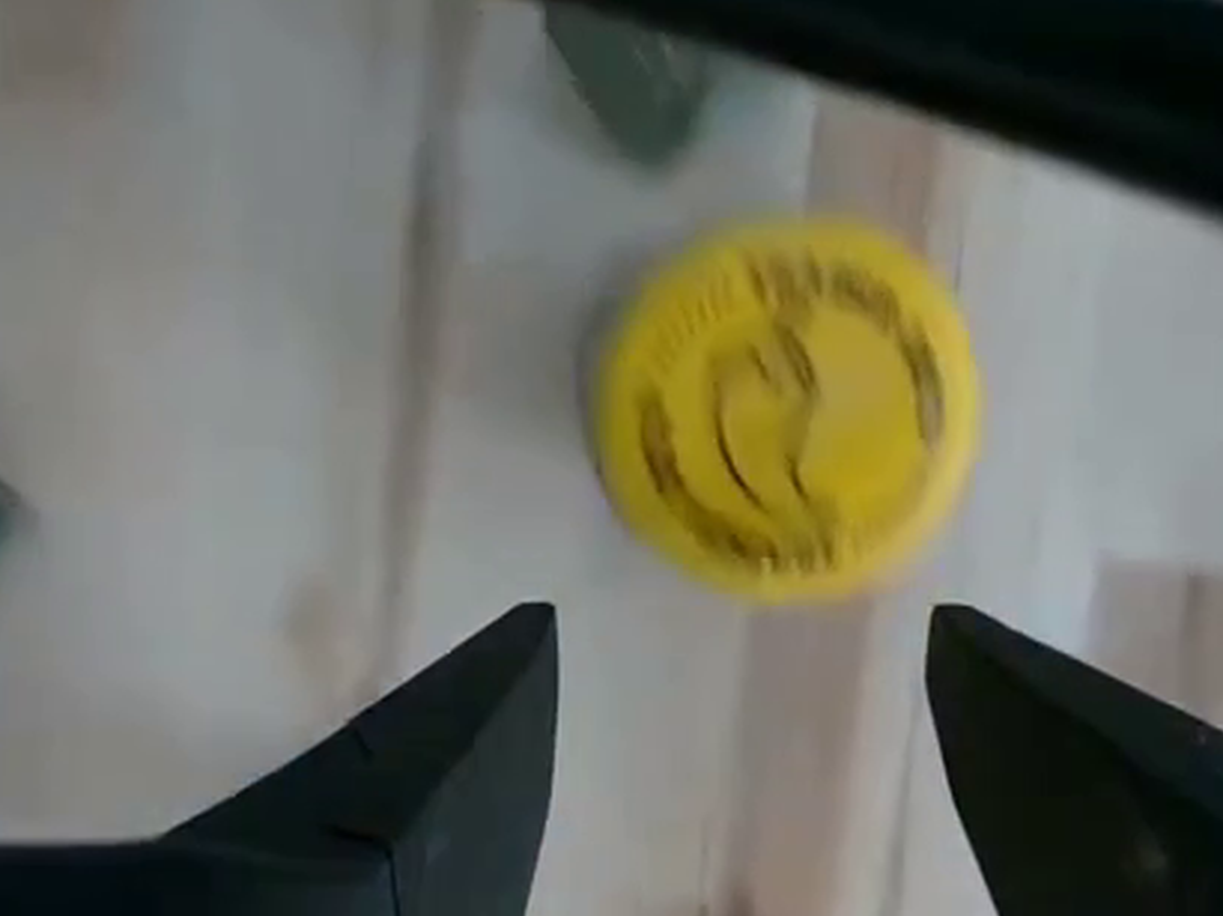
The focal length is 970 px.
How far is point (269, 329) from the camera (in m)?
0.213
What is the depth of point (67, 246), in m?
0.206
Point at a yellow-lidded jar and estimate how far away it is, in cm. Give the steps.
Location: (786, 410)
Opposite edges: (595, 426), (979, 394)
Apparent span = √((979 - 595)² + (426 - 394)²) = 385 px
Actual span ≈ 4.8 cm
Distance from the camera = focal length × actual span / apparent span = 970 × 4.8 / 385 = 12.1 cm
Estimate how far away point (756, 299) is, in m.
0.115
